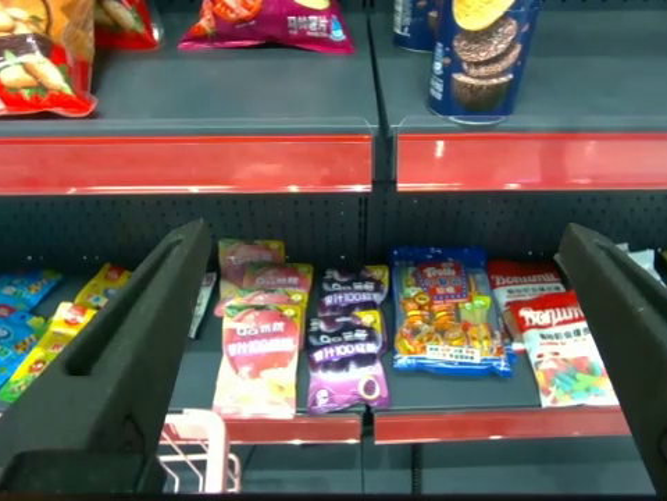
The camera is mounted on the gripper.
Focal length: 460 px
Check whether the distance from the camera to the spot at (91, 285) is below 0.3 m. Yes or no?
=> No
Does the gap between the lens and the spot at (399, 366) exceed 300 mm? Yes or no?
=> Yes
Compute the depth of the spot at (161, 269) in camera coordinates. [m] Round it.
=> Roughly 0.10 m
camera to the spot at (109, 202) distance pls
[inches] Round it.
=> Roughly 28 in
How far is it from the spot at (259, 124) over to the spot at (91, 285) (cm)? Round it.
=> Roughly 59 cm
